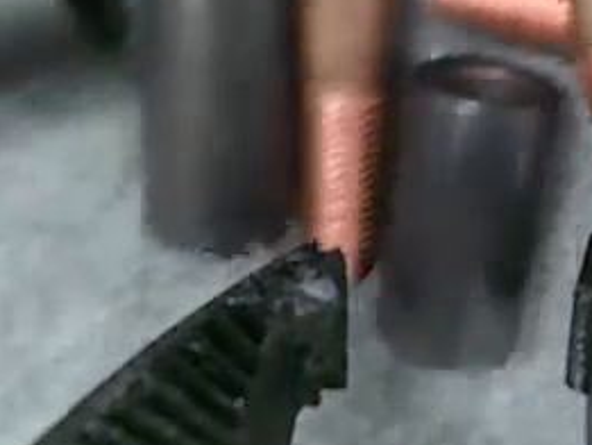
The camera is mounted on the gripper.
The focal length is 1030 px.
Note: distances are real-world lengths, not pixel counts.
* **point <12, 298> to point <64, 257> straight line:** 1.0 centimeters
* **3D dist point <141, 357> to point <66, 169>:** 3.2 centimeters
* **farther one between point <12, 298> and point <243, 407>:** Point <12, 298>
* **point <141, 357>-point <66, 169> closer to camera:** Point <141, 357>
